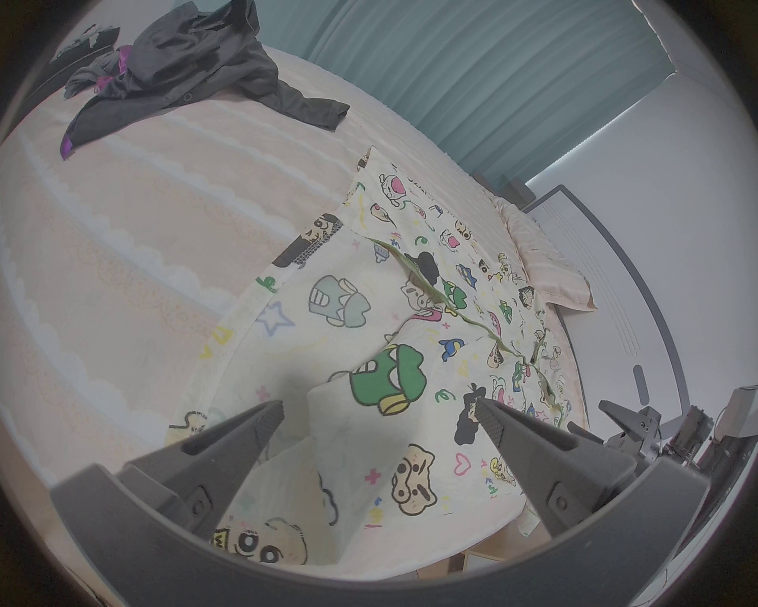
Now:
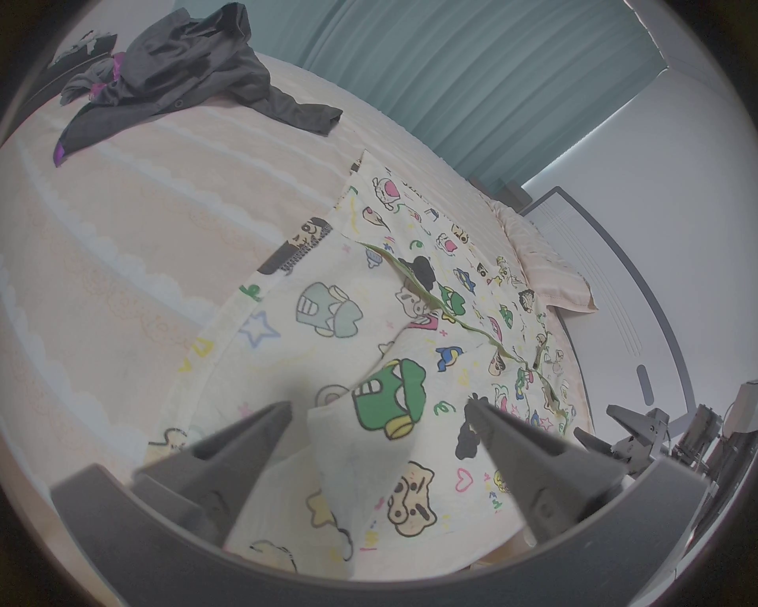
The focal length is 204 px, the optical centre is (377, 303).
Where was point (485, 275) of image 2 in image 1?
[486, 271]
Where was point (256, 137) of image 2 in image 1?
[265, 132]
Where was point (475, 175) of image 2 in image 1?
[479, 171]
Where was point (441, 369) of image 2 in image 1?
[444, 360]
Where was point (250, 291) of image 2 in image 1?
[266, 282]
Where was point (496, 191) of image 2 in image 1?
[499, 187]
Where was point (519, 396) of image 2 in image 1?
[516, 389]
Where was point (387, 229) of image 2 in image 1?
[393, 225]
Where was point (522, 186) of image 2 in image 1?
[526, 183]
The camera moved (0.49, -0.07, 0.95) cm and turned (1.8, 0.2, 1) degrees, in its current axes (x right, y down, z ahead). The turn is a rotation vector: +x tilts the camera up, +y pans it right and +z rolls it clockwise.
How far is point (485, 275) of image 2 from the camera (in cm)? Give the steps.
Same point in image 1: (486, 271)
Lens distortion: too large to triangulate
Depth ≈ 33.9 cm
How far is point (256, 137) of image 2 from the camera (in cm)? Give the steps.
Same point in image 1: (265, 132)
Lens distortion: too large to triangulate
Depth ≈ 18.2 cm
